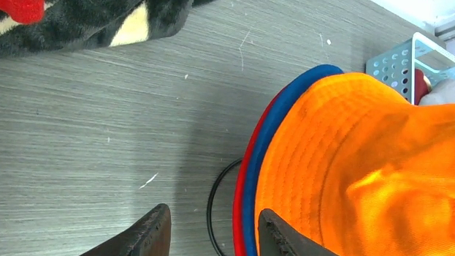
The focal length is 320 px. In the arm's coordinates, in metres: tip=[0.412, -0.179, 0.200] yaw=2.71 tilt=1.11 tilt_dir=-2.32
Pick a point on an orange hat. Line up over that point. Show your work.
Orange hat: pixel (392, 178)
Going straight down, the gripper lands at: (115, 217)
Gap right in the image ≈ 0.105 m
Gap up in the image ≈ 0.021 m
Image right, in the arm's axes = (cos(yaw), sin(yaw)) = (cos(2.71), sin(2.71)) = (-0.908, 0.418)
Image up, in the arm's axes = (-sin(yaw), cos(yaw)) = (-0.418, -0.908)
Move = gap right · image right + gap up · image up = 0.105 · (-0.908, 0.418) + 0.021 · (-0.418, -0.908) = (-0.104, 0.025) m
New position = tip + move = (0.412, -0.179) + (-0.104, 0.025) = (0.308, -0.154) m
Length of the move = √((-0.104)² + 0.025²) = 0.107 m
Already lined up (within 0.02 m)? 0.107 ≥ 0.02, so no
